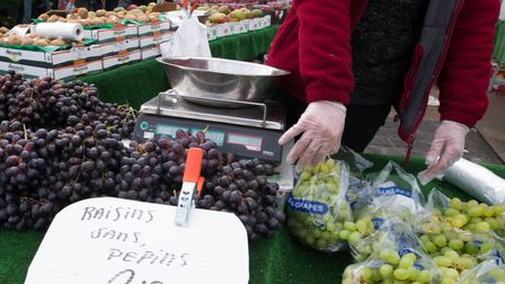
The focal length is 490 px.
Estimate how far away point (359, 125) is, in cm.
119.7
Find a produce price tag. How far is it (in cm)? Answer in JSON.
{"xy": [140, 276], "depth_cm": 68.1}
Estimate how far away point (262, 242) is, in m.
0.810
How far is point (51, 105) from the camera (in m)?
0.986
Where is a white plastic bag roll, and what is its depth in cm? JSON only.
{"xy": [485, 185], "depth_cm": 101.6}
